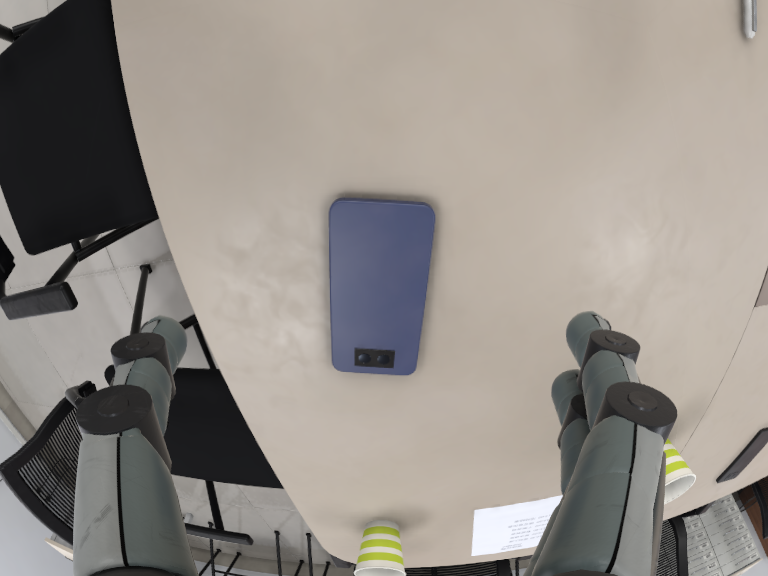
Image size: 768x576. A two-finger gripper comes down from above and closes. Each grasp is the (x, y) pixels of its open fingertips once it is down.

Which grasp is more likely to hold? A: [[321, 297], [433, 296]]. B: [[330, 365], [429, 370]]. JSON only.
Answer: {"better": "A", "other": "slips"}

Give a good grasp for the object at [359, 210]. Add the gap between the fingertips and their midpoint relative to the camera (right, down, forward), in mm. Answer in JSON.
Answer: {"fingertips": [[320, 290], [435, 297]], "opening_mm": 90, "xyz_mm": [-5, 5, 302]}

